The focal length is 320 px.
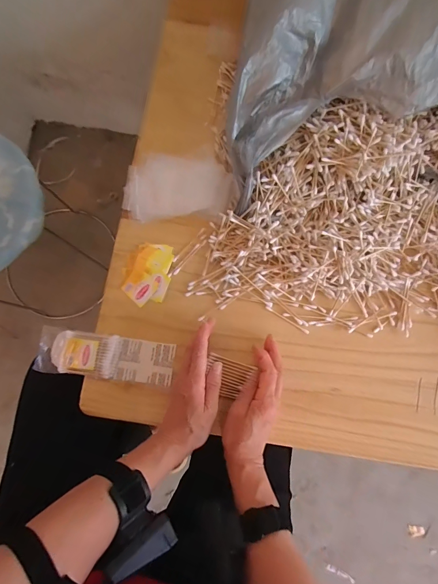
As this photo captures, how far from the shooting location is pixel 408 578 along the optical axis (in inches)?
31.85

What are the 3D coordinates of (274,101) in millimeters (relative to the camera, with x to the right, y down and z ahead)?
(75, -256, 438)

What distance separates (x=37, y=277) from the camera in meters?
0.95

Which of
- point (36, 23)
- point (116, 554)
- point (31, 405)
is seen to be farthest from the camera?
point (36, 23)

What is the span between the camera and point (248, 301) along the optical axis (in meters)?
0.47

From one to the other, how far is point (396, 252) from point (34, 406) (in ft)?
2.50

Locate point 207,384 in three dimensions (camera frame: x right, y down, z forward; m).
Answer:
(-0.014, 0.114, 0.398)

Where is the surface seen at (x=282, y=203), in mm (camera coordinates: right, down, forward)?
(90, -127, 464)

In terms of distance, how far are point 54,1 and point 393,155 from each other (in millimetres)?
899

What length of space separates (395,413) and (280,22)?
51.2 centimetres

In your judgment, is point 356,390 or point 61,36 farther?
point 61,36

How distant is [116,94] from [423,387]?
1128 mm

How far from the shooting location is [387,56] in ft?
1.29

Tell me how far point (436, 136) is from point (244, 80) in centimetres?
27.9

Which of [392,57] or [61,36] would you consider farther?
[61,36]

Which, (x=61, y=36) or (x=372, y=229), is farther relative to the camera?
(x=61, y=36)

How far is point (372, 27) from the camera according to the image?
15.30 inches

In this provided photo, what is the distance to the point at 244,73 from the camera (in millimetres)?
400

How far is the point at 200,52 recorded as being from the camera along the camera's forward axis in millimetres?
537

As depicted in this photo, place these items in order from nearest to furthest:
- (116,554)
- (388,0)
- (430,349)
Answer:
1. (116,554)
2. (388,0)
3. (430,349)

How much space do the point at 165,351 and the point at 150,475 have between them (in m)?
0.16

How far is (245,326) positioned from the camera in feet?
1.53

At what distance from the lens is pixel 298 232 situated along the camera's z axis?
1.535 feet
